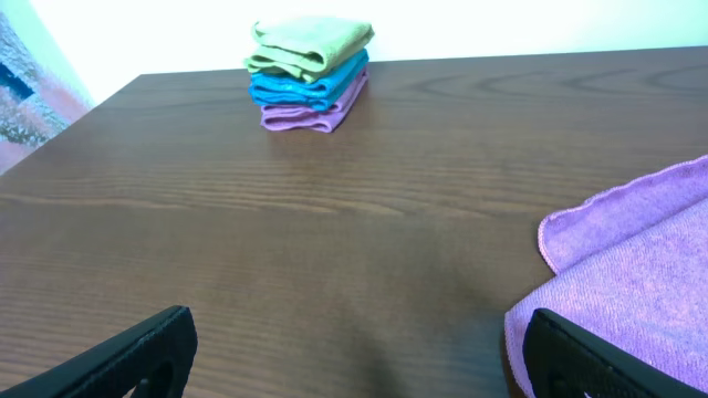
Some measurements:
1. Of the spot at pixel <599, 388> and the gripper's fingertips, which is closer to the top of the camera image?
The gripper's fingertips.
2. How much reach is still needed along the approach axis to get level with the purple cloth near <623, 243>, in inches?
5.7 inches.
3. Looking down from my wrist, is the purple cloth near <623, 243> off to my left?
No.
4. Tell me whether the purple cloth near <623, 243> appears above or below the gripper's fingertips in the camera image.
Above.
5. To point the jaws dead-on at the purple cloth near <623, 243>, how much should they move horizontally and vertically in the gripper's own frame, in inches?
Right 7.5 inches, down 2.7 inches.
